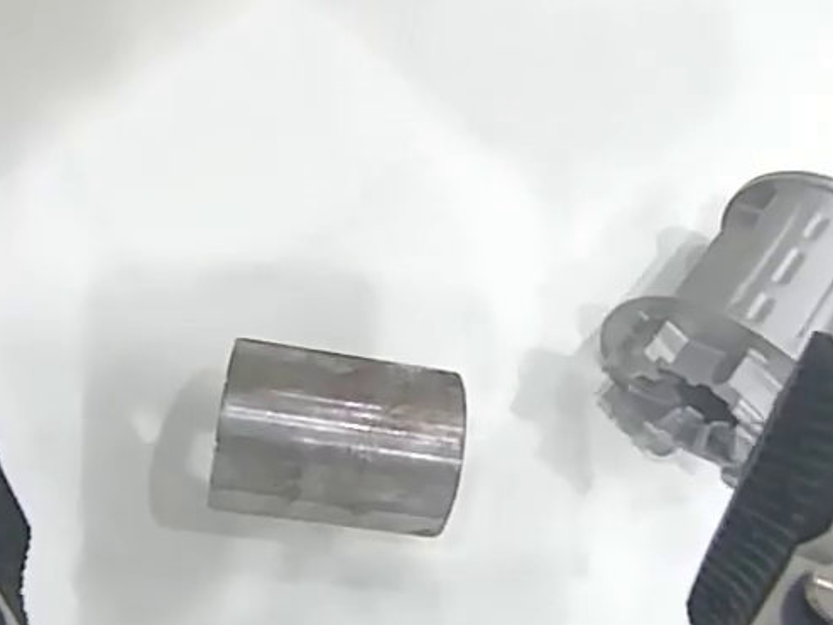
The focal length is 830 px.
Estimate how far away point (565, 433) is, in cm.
21.3
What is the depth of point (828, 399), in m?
0.091
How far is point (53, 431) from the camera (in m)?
0.190
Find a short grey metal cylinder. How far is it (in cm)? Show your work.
Position in the image: (315, 438)
Edges: (216, 421), (462, 461)
Span in pixels = sqrt((462 - 216)^2 + (461 - 421)^2) = 249 px
Real span ≈ 5.0 cm
Distance from the camera = focal length * real span / span in pixels = 830 * 5.0 / 249 = 16.7 cm
